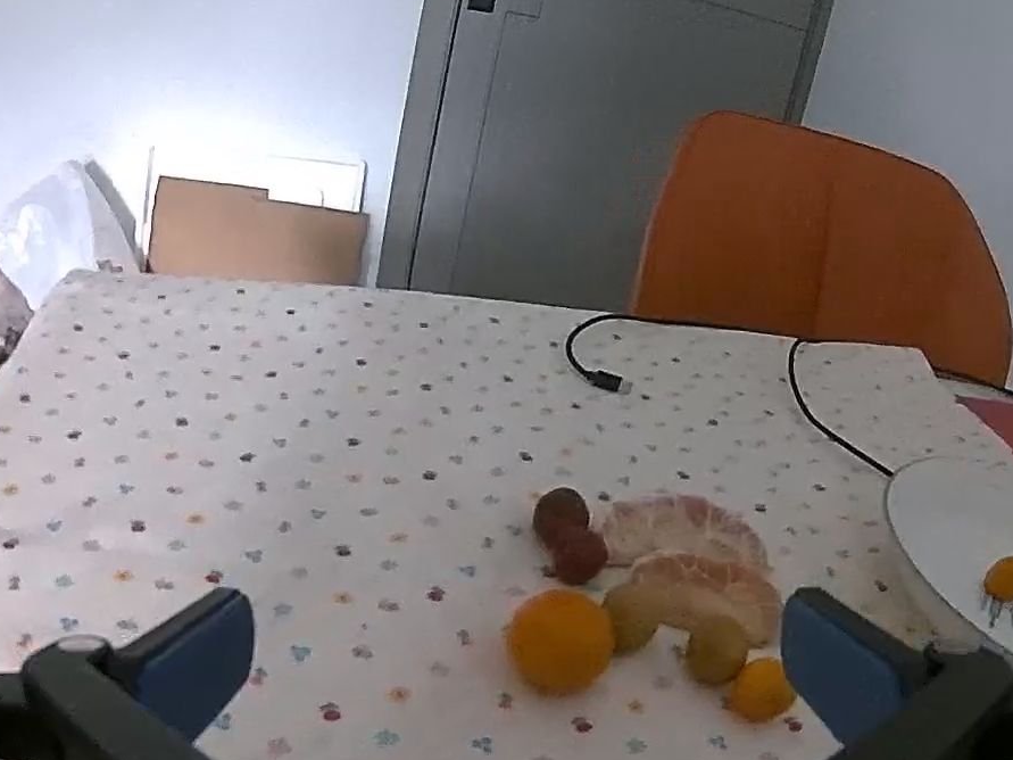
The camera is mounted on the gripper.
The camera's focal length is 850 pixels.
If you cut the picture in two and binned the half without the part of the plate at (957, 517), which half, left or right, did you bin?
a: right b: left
b
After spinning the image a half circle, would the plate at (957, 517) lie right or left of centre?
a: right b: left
b
